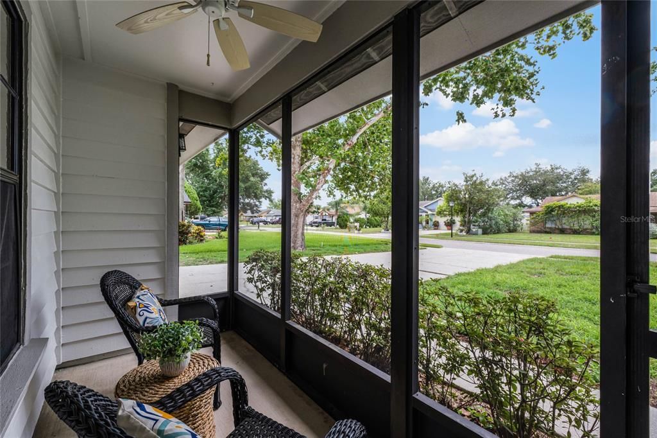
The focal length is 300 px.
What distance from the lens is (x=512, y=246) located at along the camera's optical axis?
127cm

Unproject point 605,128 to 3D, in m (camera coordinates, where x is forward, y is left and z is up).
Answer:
(1.01, -0.95, 0.31)

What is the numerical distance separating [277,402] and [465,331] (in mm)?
1570

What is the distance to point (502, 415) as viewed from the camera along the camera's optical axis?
1323 mm

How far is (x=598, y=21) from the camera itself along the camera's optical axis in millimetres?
1072

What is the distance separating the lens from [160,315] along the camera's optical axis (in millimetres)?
2232

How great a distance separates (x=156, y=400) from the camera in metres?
1.55

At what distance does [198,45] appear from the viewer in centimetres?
257

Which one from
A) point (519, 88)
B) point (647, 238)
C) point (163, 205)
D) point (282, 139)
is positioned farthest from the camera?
point (163, 205)

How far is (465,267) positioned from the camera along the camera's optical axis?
1466mm

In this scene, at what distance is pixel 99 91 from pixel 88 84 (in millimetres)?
96

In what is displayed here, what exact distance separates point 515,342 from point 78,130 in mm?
3824

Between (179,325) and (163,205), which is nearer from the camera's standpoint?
(179,325)

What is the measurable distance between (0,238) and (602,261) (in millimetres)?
2547

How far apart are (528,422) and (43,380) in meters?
2.90

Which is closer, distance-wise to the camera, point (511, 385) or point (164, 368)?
point (511, 385)

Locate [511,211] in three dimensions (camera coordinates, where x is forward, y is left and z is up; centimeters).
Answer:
(128, -79, 3)

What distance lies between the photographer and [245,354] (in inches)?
120

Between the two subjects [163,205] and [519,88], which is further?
[163,205]

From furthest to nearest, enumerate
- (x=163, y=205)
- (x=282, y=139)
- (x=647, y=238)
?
(x=163, y=205) > (x=282, y=139) > (x=647, y=238)

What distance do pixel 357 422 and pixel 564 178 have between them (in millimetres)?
1248

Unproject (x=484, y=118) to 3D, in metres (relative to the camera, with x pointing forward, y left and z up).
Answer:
(1.38, -0.73, 0.47)

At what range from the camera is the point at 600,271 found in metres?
1.03
